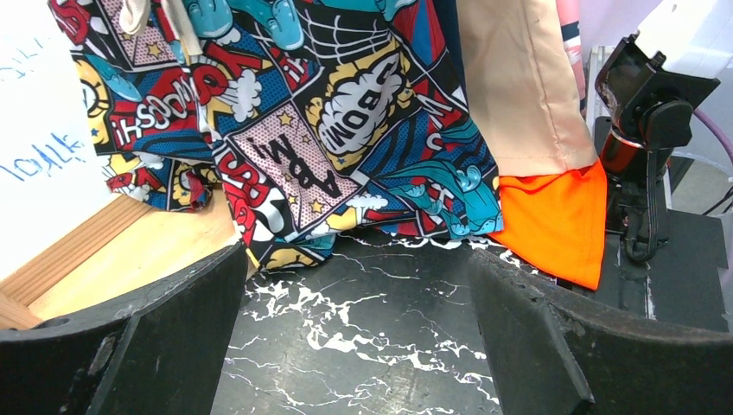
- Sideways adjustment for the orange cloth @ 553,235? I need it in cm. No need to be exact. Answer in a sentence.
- The off-center distance of the orange cloth @ 553,235 from the gripper centerline is 21 centimetres right.
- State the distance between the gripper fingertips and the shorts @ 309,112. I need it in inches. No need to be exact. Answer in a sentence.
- From the end effector fingertips to the shorts @ 309,112 it is 11 inches.
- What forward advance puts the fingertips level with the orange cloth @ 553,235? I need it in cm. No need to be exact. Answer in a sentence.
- The fingertips would draw level with the orange cloth @ 553,235 after a forward move of 15 centimetres.
